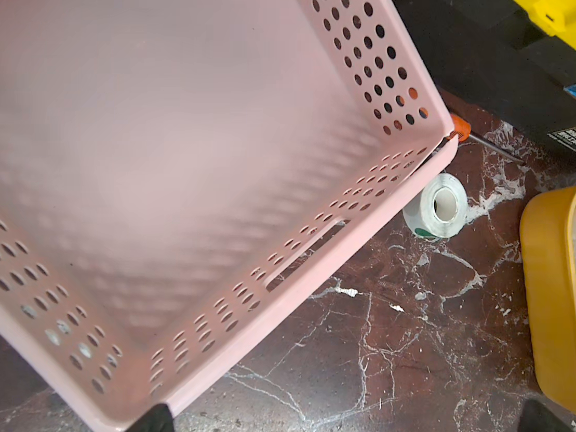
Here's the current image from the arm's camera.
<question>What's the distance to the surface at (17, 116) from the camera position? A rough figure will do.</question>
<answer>23 centimetres</answer>
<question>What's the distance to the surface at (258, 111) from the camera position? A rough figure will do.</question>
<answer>27 centimetres</answer>
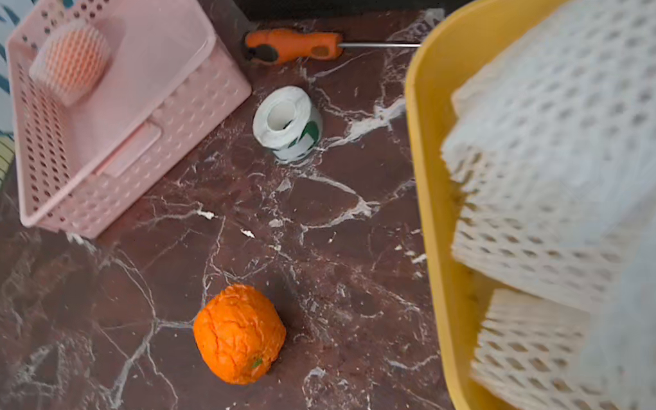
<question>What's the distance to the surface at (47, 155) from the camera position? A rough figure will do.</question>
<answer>46 centimetres</answer>
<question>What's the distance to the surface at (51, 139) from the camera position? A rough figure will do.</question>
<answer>49 centimetres</answer>
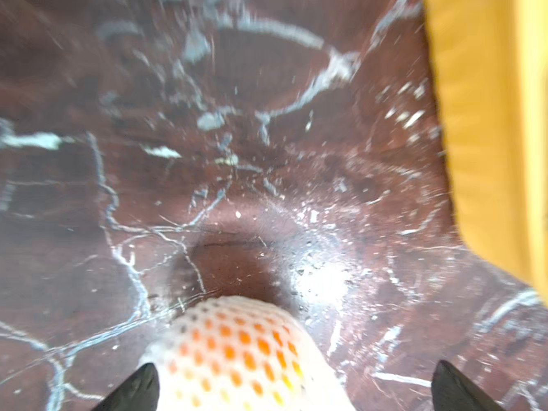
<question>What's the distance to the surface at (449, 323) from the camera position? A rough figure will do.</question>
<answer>20 centimetres</answer>
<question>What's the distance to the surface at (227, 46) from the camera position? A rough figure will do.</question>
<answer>14 centimetres</answer>
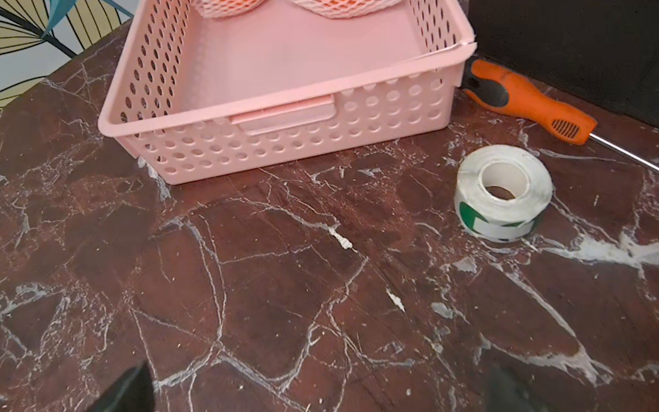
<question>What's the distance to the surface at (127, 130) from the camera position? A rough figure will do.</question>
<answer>25 centimetres</answer>
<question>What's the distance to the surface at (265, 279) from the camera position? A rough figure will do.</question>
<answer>28 centimetres</answer>
